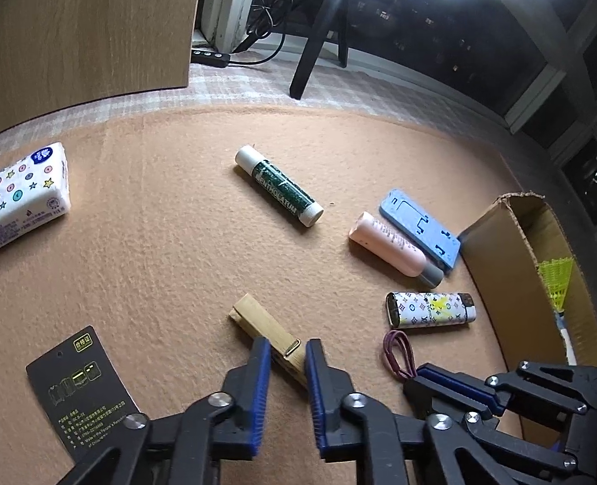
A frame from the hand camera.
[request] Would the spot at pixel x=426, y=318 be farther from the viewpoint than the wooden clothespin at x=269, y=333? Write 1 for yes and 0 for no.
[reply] 1
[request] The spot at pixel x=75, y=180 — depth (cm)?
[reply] 14.3 cm
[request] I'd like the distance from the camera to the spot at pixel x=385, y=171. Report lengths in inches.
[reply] 9.5 in
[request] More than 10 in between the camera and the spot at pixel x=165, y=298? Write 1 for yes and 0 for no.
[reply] 0
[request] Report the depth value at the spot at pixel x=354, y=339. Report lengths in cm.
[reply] 14.6 cm
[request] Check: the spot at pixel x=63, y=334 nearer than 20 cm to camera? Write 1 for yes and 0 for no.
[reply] 1
